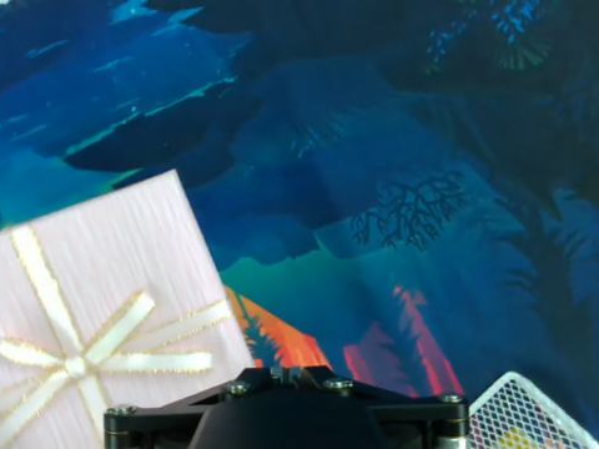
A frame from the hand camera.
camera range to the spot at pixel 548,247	369 mm.
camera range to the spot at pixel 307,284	358 mm.
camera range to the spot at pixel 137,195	271 mm.
